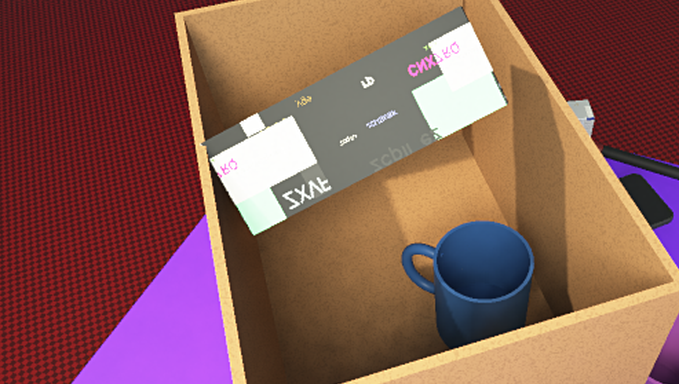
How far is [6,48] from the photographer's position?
2.151 m

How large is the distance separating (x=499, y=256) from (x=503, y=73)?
6.30 inches

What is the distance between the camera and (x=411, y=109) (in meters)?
0.482

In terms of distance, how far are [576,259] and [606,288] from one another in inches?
1.94

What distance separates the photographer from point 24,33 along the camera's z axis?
2192 millimetres

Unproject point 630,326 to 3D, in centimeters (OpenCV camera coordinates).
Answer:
(17.2, 8.0, 39.1)

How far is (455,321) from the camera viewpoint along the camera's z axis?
0.564 m

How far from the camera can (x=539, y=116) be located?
0.529 m

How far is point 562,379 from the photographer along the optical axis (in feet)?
1.385

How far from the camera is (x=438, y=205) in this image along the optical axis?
71.9cm

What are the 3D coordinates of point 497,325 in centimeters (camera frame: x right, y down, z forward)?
(12.9, 10.9, 55.3)

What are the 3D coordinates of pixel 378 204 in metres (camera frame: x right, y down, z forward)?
(0.040, 0.013, 0.731)

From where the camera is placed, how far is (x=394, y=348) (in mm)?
616

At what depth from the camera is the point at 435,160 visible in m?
0.762

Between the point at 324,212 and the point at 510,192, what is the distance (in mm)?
197

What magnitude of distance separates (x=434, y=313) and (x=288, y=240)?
17.2cm

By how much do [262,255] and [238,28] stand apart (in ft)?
0.722
